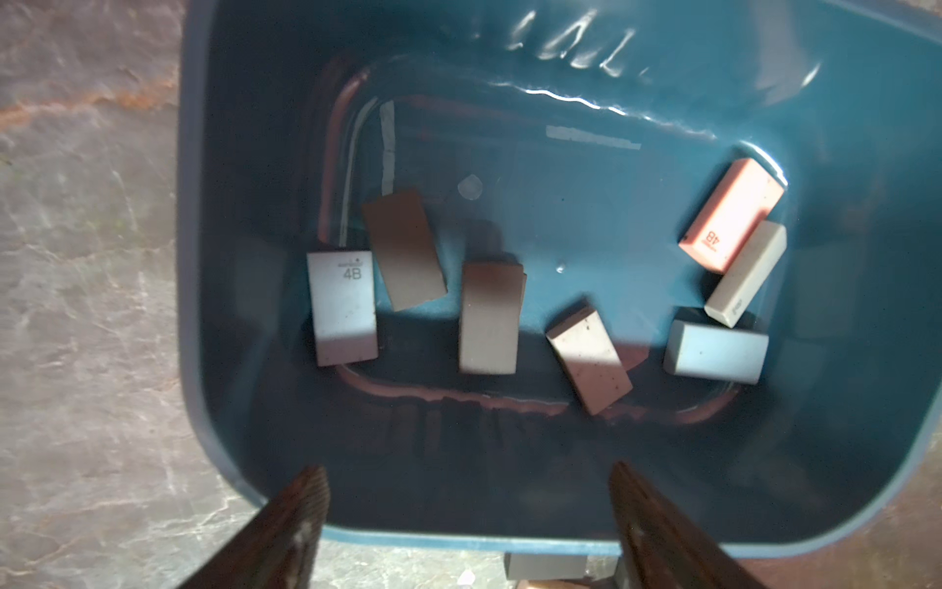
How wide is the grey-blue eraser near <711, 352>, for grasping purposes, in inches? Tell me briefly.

The width across the grey-blue eraser near <711, 352> works out to 1.0 in.

